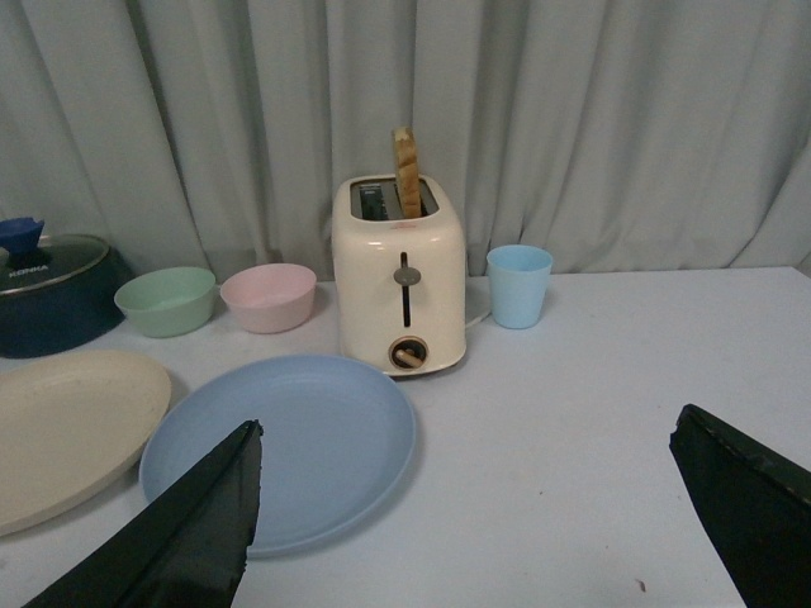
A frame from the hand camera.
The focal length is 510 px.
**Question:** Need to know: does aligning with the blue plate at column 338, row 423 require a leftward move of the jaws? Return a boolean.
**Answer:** True

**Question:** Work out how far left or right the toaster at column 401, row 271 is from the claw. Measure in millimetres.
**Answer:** About 14 mm to the left, I think.

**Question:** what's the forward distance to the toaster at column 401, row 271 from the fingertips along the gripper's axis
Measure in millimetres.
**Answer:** Roughly 333 mm ahead of the tips.

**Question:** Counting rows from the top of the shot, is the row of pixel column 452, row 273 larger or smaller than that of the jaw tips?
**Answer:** The row number is smaller for pixel column 452, row 273.

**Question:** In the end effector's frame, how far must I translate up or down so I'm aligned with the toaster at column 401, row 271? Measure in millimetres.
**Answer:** For the arm to point straight at the toaster at column 401, row 271, its up/down shift in the end effector's frame is 127 mm down.

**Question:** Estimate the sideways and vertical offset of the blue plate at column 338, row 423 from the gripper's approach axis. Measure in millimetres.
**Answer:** The gripper should go 72 mm to the left and 261 mm down.

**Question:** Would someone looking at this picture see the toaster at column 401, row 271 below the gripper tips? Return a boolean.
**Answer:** False.

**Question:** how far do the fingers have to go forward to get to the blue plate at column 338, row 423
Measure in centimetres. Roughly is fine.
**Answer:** Around 28 cm forward.

